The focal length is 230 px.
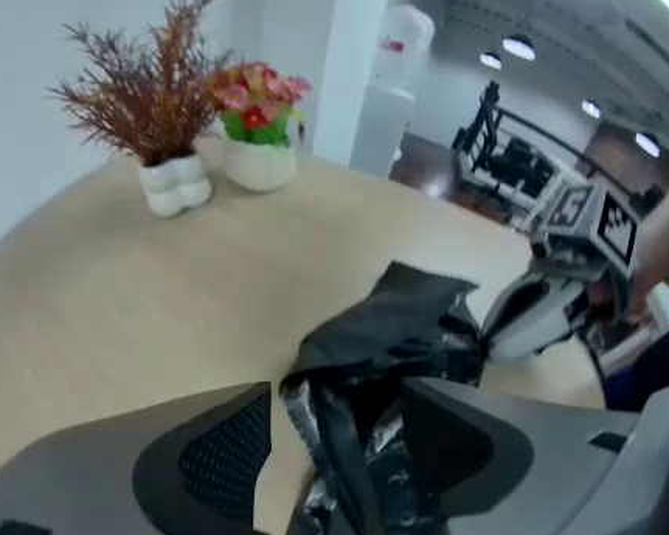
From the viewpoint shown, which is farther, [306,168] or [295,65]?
[295,65]

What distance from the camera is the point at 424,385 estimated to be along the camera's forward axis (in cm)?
8.0

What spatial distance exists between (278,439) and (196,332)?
5.08 inches

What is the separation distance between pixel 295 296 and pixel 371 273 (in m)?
0.10

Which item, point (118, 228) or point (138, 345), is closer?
point (138, 345)

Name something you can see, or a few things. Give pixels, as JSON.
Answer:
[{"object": "bag", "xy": [393, 324]}]

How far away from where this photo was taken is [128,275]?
0.780ft

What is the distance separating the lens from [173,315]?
0.22 meters

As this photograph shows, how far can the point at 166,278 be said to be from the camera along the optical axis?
9.66 inches

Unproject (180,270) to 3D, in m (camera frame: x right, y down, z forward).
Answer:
(-0.186, 0.004, 0.256)

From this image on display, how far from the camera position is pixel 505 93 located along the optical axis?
2.78 meters

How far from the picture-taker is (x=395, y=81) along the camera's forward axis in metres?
1.18

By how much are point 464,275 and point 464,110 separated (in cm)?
452.6

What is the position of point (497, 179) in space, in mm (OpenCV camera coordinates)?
(1817, -989, 2224)

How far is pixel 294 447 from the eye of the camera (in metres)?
0.16

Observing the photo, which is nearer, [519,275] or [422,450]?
[422,450]

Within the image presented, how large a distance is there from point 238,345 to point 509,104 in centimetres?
480.4

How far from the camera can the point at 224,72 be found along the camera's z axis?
0.24 m
